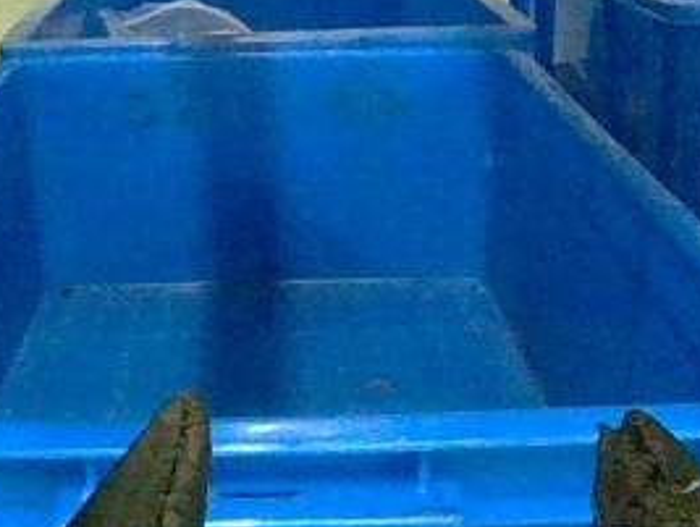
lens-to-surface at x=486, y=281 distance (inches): 27.8
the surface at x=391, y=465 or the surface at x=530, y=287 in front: surface at x=391, y=465
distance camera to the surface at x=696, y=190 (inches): 29.3
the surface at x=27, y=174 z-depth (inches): 25.2
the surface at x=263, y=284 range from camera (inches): 27.9
